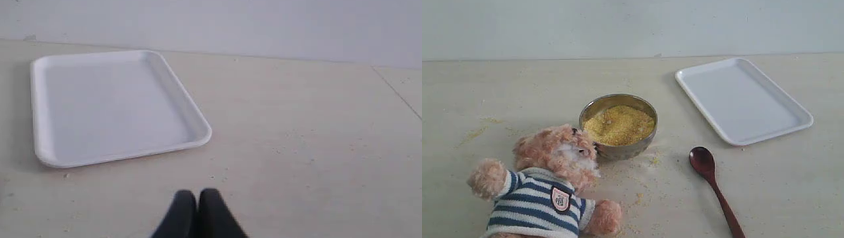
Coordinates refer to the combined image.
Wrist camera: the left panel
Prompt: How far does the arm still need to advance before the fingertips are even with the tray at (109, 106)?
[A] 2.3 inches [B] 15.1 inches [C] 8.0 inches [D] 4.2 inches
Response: [B] 15.1 inches

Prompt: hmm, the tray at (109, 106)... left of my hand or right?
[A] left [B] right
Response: [A] left

